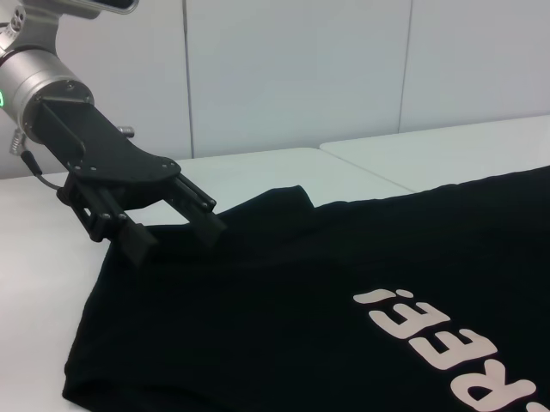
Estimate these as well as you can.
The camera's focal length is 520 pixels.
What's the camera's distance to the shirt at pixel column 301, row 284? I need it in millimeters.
416
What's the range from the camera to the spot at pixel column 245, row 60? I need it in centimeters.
78.9
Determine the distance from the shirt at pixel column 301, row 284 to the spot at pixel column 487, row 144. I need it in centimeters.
59.5
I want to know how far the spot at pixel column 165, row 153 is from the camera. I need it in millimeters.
783
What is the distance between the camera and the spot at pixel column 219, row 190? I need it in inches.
25.8
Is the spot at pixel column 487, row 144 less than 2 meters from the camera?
yes
